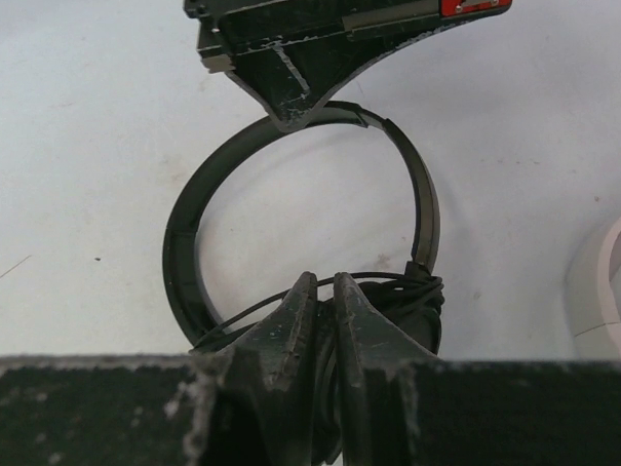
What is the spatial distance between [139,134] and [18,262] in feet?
0.334

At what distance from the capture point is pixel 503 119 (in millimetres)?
338

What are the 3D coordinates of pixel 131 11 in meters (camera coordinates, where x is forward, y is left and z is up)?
(0.304, 0.123, 0.152)

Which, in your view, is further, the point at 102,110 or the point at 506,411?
the point at 102,110

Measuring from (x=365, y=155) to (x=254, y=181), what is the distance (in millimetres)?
81

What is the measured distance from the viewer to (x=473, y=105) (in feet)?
1.103

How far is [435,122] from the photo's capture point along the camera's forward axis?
327 millimetres

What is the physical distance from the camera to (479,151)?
328 mm

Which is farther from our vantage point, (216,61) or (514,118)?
(514,118)

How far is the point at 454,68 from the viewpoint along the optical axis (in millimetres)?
341

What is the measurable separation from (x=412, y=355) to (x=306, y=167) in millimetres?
230

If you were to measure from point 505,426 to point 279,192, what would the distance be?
0.267m

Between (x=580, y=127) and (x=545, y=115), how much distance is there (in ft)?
0.106

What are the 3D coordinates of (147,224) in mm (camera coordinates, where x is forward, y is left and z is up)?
(273, 100, 5)

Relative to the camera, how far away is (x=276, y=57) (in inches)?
6.93

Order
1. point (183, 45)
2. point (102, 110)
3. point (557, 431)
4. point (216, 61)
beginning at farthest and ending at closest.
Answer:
point (183, 45) > point (102, 110) > point (216, 61) > point (557, 431)

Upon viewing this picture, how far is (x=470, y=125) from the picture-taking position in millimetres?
331

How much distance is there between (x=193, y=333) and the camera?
9.85 inches

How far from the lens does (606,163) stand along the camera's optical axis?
346 millimetres

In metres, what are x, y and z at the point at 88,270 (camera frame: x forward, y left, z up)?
(0.261, 0.129, -0.022)

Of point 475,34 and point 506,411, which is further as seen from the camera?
point 475,34

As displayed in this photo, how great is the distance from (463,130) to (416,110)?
4.0cm

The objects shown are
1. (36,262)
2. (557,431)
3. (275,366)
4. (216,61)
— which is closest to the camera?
(557,431)
